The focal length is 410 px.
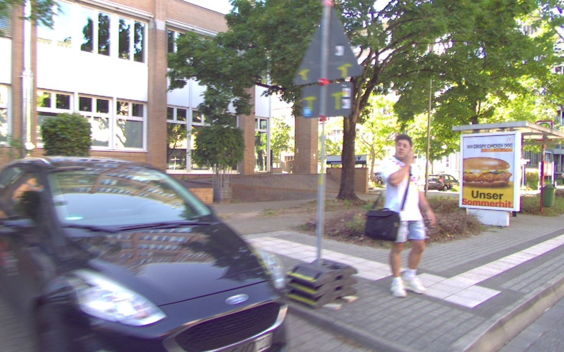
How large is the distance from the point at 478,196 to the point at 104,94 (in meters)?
13.8

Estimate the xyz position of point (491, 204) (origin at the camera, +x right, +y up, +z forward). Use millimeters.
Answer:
(5159, -698, 10999)

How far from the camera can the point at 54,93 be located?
14993 mm

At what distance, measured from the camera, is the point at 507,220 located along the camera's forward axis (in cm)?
1077

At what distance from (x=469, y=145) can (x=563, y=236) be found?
9.68 feet

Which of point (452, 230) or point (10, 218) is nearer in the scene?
point (10, 218)

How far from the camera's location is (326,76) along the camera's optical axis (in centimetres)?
424

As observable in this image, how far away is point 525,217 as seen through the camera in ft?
40.8

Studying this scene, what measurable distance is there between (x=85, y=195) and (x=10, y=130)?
1192 centimetres

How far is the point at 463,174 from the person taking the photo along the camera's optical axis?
37.1 ft

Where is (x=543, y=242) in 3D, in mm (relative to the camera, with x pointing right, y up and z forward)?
(4969, -1226, 8607)

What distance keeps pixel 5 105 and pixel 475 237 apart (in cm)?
1508

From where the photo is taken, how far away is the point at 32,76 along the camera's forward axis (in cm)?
1372

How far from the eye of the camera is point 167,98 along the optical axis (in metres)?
18.5

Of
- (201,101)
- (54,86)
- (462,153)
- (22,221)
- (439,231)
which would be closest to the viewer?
(22,221)

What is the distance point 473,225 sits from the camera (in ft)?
32.9

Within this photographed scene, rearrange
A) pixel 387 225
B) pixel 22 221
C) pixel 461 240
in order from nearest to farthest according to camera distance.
pixel 22 221
pixel 387 225
pixel 461 240

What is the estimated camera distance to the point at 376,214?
4.56m

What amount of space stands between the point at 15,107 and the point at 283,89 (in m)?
9.70

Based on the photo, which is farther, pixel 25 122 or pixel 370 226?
pixel 25 122

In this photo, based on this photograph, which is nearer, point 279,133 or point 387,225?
point 387,225

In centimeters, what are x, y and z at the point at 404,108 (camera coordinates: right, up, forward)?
(646, 351, 2306)

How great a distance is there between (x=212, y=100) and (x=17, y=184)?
966cm
